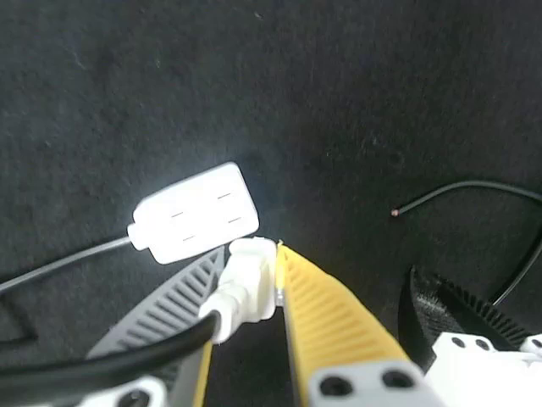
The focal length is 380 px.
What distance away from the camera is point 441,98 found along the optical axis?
0.187 meters

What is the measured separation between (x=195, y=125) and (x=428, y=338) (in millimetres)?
133

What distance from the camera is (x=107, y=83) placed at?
16.2 centimetres

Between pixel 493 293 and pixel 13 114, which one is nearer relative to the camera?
pixel 13 114

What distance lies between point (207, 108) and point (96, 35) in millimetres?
52

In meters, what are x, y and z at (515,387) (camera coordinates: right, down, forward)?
(0.090, 0.067, 0.136)

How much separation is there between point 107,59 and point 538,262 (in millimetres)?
252

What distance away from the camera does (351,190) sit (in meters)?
0.193

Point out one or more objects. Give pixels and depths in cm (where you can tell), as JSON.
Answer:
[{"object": "white outlet socket", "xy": [196, 211], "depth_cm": 16.2}, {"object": "white plug", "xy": [247, 283]}, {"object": "black table", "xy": [355, 102], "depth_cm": 18.1}]

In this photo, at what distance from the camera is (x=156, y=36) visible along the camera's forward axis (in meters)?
0.161

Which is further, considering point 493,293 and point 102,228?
point 493,293

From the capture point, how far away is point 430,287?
0.193m

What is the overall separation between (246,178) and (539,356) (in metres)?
0.140

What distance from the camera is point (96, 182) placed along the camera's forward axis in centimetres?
17.3

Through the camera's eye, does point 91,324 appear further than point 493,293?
No

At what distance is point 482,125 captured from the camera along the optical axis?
0.637 ft

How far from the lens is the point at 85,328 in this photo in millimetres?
191

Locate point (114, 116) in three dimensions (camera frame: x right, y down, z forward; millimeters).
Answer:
(-63, -35, 166)
